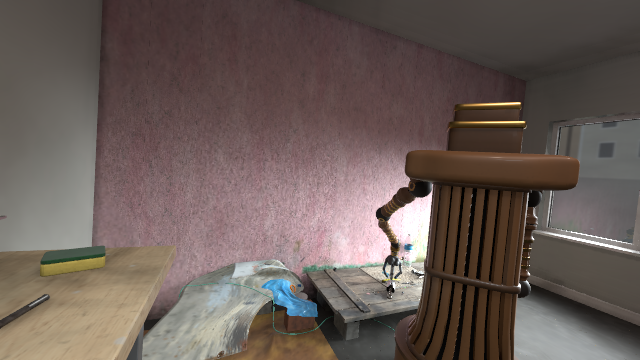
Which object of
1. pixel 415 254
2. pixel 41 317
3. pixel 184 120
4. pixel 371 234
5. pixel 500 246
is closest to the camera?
pixel 41 317

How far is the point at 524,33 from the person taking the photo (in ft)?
6.944

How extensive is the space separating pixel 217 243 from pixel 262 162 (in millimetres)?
695

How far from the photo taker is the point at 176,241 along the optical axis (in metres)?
1.728

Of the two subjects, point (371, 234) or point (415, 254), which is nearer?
point (371, 234)

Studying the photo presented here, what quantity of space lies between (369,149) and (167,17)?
5.883ft

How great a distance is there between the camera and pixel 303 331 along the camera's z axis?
170.3 cm

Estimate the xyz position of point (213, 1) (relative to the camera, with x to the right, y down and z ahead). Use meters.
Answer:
(-0.746, -1.251, 1.714)

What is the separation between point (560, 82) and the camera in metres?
2.751

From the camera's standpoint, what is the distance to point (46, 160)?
1102mm

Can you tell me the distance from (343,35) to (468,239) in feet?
6.146

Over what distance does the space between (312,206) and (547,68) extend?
3.020 m

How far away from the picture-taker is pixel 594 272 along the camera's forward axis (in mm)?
2416

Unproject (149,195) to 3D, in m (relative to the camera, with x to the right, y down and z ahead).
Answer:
(-1.150, 0.105, 1.650)

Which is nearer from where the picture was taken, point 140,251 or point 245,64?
point 140,251

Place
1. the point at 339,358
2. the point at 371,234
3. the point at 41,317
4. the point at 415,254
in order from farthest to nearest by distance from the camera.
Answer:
the point at 415,254, the point at 371,234, the point at 339,358, the point at 41,317

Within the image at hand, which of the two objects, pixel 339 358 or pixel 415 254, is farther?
pixel 415 254

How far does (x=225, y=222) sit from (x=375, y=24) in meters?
2.100

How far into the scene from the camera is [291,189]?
2.017 m

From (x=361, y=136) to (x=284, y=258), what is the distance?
1.263 metres

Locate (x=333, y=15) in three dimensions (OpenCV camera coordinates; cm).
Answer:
(11.3, -138.0, 205.2)

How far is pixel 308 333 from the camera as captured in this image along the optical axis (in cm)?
168.6

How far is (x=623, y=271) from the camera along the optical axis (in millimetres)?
2246
